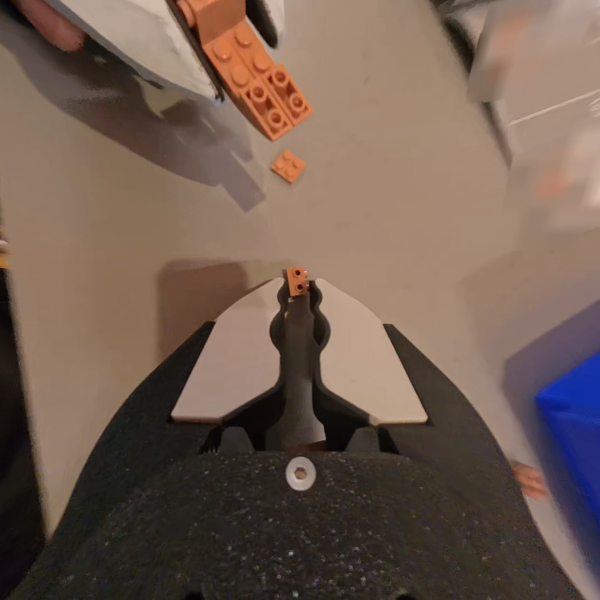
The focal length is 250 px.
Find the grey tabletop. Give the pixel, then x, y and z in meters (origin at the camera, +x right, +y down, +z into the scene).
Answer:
(97, 227), at (-0.110, -0.040, 0.137)

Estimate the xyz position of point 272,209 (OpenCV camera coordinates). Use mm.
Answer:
(-17, -56, 154)

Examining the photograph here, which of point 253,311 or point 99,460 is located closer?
point 99,460

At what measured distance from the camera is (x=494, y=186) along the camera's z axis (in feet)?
0.595

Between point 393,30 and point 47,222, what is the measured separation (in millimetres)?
257

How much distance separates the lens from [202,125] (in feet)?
0.501

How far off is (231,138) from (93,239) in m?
0.098

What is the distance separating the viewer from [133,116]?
147 millimetres

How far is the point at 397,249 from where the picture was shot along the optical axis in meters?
0.165

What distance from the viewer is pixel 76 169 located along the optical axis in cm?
13.9

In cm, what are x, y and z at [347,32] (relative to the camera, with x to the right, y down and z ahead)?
(3.3, -18.6, 17.5)

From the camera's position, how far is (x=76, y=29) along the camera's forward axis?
8.2cm

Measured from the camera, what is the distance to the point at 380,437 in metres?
0.062

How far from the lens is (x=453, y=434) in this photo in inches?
2.39

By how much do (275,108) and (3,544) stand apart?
0.255 m

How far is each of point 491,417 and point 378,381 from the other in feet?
0.478

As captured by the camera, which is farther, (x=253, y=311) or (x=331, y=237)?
(x=331, y=237)

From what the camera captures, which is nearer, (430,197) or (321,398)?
(321,398)

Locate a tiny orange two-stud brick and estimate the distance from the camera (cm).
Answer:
(296, 282), 14.0 cm
